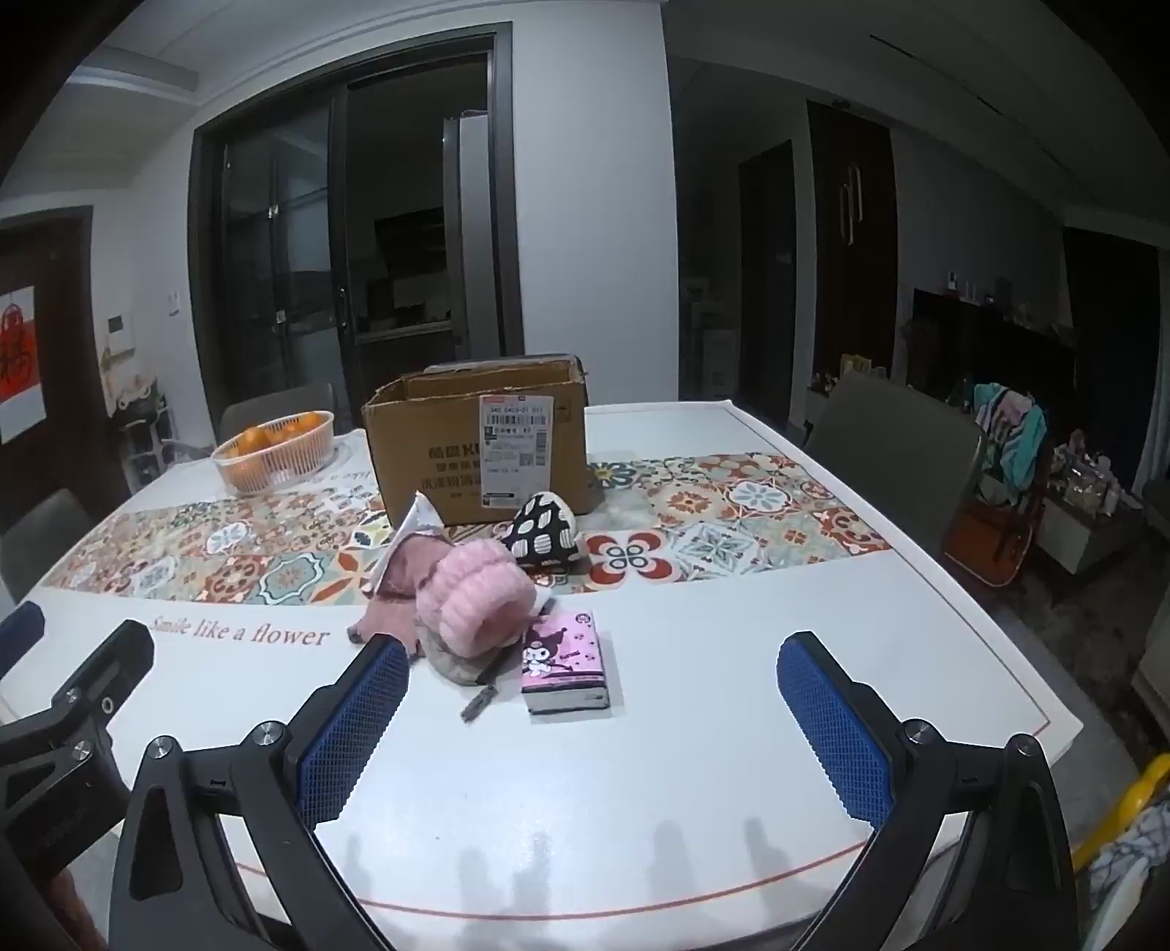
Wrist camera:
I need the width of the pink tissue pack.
It's about 0.052 m across.
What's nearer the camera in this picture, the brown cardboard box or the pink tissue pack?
The pink tissue pack is closer to the camera.
